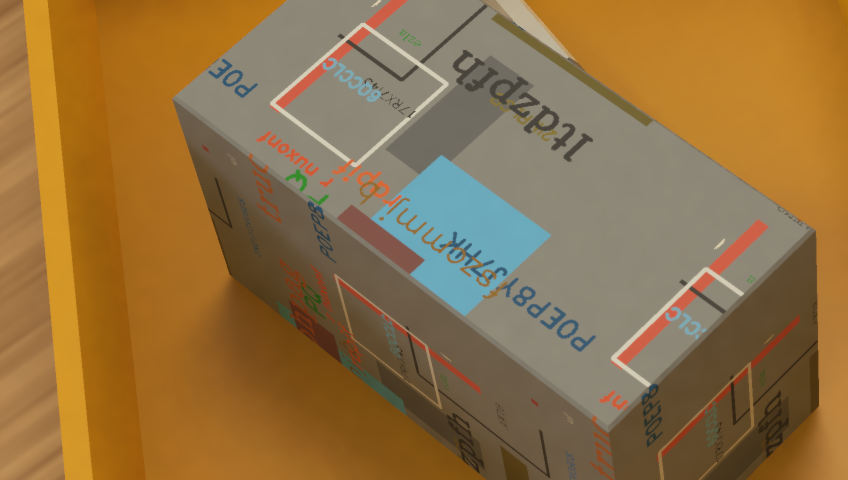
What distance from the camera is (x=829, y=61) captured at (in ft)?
2.323

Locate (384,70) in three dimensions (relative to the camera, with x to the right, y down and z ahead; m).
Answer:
(-0.009, -0.038, 0.630)

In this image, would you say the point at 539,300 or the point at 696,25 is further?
the point at 696,25

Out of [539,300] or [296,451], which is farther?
[296,451]

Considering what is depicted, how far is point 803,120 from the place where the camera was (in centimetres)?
69.9

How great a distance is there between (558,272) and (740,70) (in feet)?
0.445

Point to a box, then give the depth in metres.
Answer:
(505, 244), 0.600 metres

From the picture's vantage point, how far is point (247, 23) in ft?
2.422

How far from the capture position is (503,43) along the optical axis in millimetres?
630

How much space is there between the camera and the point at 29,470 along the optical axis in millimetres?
673

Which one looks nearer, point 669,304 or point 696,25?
point 669,304

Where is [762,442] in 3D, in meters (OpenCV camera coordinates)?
(0.076, 0.046, 0.639)

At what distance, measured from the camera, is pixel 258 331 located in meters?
0.684

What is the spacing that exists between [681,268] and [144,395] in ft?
0.498

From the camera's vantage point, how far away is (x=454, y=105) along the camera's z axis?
2.042 ft

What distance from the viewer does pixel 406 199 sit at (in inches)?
24.00

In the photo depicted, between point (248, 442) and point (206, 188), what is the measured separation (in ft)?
0.199

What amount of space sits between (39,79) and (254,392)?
0.302 feet
